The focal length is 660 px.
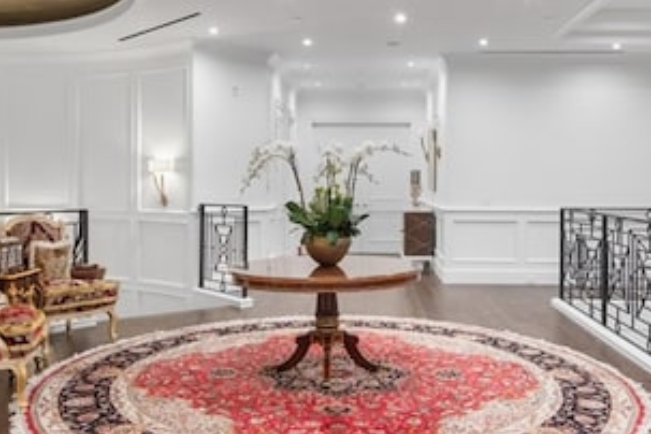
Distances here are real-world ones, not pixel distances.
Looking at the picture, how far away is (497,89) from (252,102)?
3263 mm

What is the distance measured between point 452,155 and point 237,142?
2.82 m

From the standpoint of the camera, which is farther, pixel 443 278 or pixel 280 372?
pixel 443 278

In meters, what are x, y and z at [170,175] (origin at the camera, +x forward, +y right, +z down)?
(8.40, -1.93, -0.56)

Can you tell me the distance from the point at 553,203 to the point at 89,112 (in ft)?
20.6

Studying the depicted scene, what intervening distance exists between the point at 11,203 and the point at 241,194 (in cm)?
316

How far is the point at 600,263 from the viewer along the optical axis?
20.7ft

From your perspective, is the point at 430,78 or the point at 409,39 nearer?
the point at 409,39

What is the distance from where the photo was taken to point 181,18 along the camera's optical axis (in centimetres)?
668

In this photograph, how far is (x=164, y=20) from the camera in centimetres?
679

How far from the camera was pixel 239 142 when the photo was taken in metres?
8.72

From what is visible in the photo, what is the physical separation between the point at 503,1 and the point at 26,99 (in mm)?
6514

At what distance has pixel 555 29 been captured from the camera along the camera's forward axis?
7027 millimetres

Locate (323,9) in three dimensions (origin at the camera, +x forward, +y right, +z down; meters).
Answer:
(6.26, -0.01, -2.02)

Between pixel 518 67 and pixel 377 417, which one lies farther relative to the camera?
pixel 518 67

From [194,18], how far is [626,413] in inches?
205

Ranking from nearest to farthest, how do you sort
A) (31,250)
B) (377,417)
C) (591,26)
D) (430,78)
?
(377,417), (31,250), (591,26), (430,78)

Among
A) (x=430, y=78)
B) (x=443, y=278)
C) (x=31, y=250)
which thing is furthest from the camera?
(x=430, y=78)

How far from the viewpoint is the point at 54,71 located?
8.99 metres

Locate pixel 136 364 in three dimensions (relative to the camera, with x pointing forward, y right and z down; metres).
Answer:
(5.11, -1.39, 1.06)

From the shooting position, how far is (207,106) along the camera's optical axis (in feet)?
26.8

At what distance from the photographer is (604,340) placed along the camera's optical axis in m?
5.66

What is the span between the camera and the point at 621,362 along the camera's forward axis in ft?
16.7
